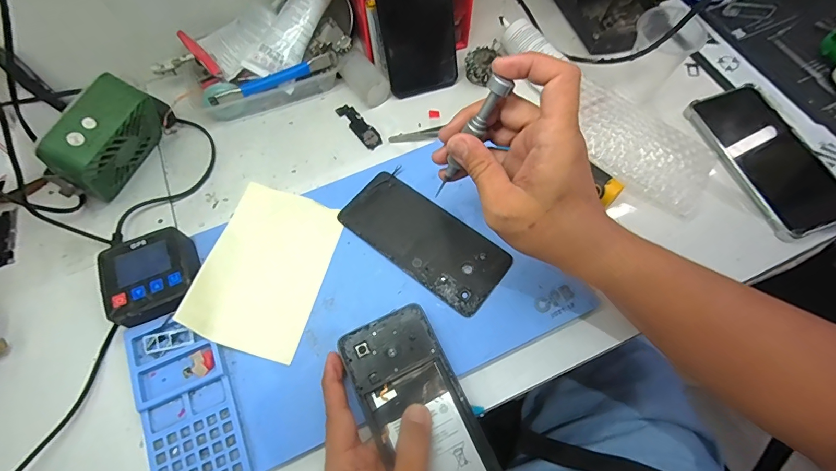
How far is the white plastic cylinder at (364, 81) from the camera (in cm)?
46.7
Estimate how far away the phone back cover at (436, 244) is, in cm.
38.8
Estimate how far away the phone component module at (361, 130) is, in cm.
46.0
